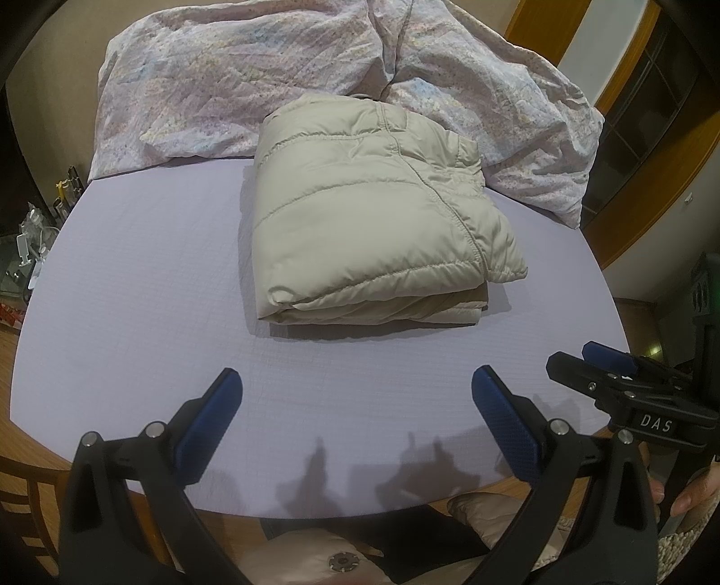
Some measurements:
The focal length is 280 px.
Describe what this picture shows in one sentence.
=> A folded cream quilted puffy item sits on a pale lilac covered surface in front of a bunched floral fabric, with dark gripper jaws in the foreground.
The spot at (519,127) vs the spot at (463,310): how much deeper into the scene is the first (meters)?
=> 0.086m.
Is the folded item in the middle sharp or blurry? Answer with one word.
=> Sharp
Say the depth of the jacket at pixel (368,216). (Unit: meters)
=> 0.226m.
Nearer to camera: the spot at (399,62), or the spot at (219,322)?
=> The spot at (219,322).
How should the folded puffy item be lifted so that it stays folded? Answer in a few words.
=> Support it from underneath, both sides
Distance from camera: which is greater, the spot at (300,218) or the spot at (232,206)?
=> The spot at (232,206).
